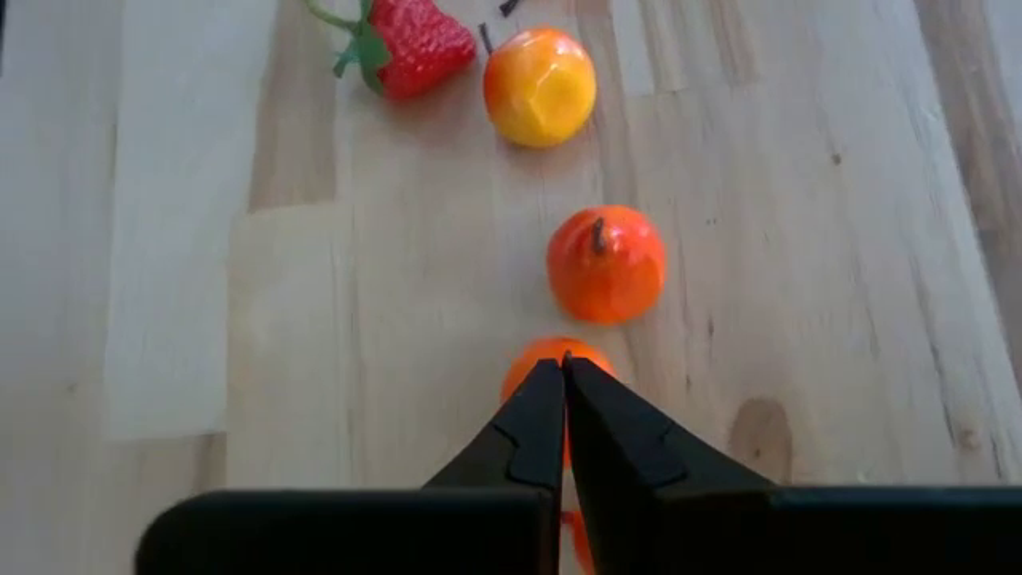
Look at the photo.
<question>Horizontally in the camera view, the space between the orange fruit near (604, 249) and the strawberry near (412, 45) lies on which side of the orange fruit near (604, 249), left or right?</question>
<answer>left</answer>
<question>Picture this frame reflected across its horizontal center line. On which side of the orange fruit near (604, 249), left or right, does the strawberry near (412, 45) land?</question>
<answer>left</answer>
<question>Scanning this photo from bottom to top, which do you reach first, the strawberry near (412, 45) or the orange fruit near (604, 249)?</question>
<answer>the orange fruit</answer>
